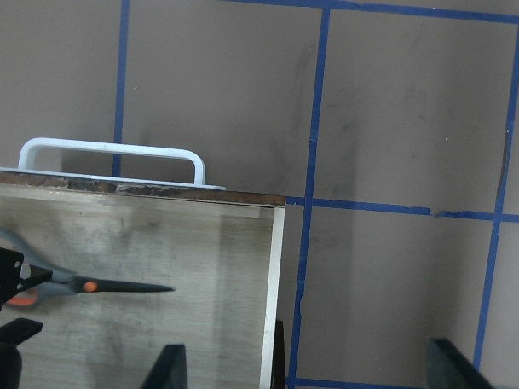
Give the along-axis distance from the fingertip plane to the white handle. -> Approx. 0.206 m.
Give the along-axis distance from the fingertip plane to the scissors near (65, 283). -> Approx. 0.219 m.
How far to the side of the end effector does the scissors near (65, 283) lie? -> 0.218 m to the left.
Relative to the gripper, is the white handle on the left? -> Yes.
